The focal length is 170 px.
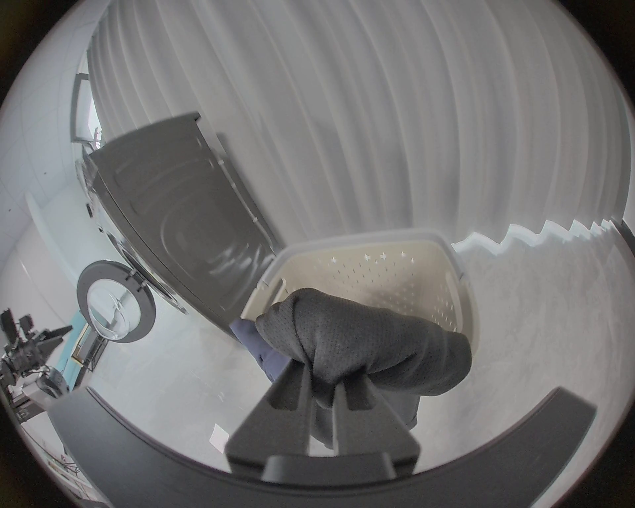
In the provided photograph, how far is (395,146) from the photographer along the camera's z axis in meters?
0.471

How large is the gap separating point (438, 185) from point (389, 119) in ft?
0.917

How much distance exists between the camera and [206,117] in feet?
1.598

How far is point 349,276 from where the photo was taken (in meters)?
0.440

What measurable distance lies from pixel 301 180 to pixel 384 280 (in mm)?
491

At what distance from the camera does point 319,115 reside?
492 mm

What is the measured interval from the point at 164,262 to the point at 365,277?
523 millimetres

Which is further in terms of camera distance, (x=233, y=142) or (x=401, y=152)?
(x=233, y=142)

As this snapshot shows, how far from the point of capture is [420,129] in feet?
1.326

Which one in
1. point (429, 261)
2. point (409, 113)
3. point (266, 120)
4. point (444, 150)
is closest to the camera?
point (429, 261)

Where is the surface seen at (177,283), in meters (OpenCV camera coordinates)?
(-0.378, 0.081, 0.377)

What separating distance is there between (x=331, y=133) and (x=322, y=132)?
5.4 centimetres

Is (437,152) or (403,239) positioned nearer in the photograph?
(403,239)

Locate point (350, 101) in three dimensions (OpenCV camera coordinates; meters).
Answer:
(0.099, -0.477, 0.424)

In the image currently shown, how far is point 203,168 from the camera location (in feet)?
1.491

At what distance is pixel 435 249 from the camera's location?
0.951 feet

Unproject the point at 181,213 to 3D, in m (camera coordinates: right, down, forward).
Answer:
(-0.385, -0.113, 0.396)

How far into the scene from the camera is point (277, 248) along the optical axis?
798 mm

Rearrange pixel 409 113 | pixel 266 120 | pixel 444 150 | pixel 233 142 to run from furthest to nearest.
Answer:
pixel 233 142, pixel 266 120, pixel 444 150, pixel 409 113

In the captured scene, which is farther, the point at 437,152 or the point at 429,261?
the point at 437,152

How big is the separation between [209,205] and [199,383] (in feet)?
2.569

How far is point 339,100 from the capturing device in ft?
1.357

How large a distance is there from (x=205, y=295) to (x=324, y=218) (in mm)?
563
